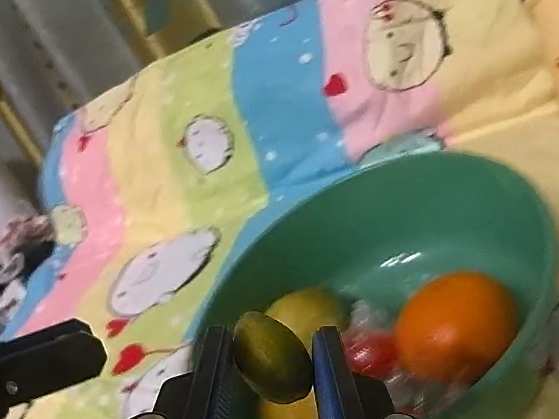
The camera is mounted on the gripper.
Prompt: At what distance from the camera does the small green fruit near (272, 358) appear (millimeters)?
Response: Close to 116 millimeters.

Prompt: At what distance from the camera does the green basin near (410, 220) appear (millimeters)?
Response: Close to 299 millimeters.

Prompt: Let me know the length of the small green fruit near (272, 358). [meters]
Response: About 0.028 meters, I think.

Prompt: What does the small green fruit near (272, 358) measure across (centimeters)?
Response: 1.8 centimeters wide.

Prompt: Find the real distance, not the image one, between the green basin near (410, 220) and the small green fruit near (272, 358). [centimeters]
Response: They're about 21.0 centimeters apart.

